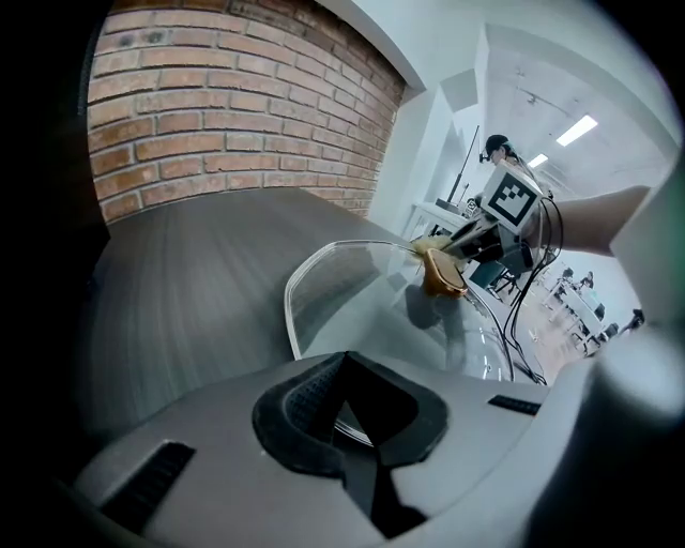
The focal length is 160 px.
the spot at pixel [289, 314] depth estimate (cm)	14.2
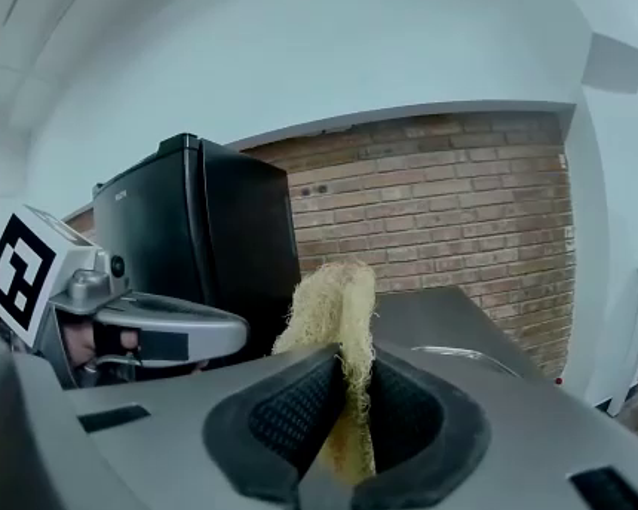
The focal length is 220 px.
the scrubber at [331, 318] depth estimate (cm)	12.0
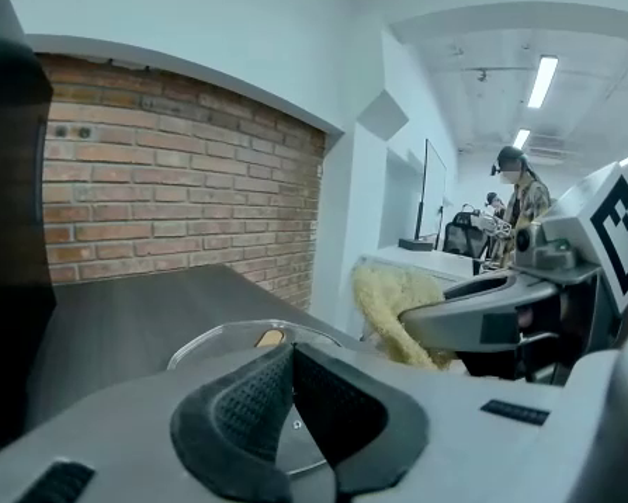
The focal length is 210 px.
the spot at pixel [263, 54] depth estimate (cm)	57.1
